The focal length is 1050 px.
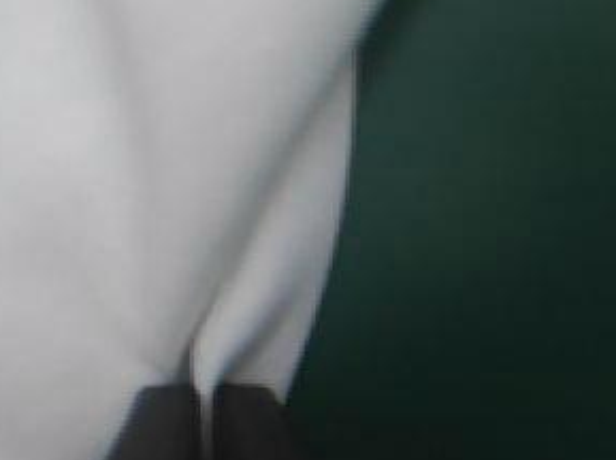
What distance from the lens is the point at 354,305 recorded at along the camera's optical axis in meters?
0.127

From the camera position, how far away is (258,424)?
0.352 ft

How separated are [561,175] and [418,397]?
0.100 ft

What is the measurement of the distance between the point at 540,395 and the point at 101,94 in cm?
6.2

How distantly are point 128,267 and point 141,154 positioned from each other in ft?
0.046

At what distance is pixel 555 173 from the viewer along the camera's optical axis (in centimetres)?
12.1

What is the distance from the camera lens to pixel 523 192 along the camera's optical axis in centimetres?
12.2

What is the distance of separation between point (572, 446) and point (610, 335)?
0.53 inches

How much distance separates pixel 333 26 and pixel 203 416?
0.046m

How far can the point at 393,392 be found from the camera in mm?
128

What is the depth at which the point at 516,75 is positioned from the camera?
120mm

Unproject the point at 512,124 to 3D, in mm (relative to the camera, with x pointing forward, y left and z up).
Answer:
(121, -23, 12)

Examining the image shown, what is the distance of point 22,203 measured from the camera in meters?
0.131

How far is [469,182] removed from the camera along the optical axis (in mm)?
123

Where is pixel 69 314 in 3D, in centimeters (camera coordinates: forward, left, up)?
(13.0, 3.0, -1.1)

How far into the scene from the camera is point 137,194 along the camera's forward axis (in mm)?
126

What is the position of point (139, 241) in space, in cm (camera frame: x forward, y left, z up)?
(12.6, 2.0, -0.1)
